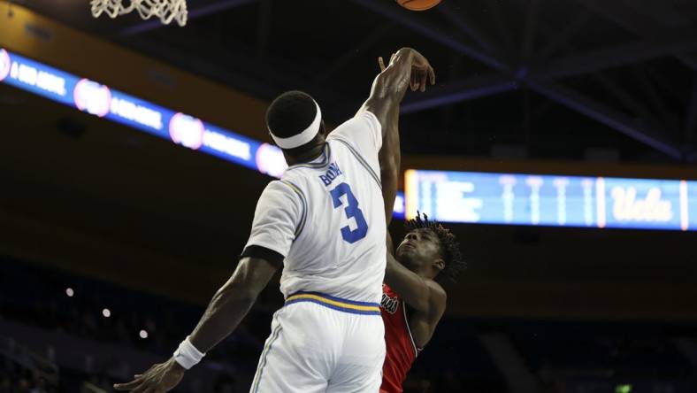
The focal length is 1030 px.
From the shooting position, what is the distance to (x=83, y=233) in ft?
59.4

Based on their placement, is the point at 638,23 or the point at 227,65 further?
the point at 227,65

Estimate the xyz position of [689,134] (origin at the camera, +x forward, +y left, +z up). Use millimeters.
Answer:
(18875, -6246, 1126)

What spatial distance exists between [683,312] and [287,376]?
1720 cm

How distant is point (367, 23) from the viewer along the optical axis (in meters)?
18.1

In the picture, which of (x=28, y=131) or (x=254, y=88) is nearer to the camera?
(x=28, y=131)

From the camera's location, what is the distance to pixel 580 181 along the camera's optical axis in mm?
16594

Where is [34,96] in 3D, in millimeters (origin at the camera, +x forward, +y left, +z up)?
(12758, 3882, 1232)

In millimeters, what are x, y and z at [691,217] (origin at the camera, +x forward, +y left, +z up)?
(16328, -5431, -329)

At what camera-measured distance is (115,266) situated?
18.6m

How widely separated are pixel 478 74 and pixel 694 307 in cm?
608

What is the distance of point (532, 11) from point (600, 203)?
3475 millimetres

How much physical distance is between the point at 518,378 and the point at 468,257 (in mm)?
2535

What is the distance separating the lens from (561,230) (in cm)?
1677

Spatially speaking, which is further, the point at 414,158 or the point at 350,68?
the point at 350,68

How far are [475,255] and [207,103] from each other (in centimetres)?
618

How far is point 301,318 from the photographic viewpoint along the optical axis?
392 centimetres

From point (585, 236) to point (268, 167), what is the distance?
5621mm

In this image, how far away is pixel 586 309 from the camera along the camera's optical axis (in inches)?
774

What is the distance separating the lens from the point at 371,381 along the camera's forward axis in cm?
406

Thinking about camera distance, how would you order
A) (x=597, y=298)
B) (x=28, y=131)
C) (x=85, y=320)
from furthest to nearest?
(x=597, y=298)
(x=85, y=320)
(x=28, y=131)

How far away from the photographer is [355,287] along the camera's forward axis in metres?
4.04

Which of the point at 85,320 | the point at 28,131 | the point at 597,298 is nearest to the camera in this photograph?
the point at 28,131
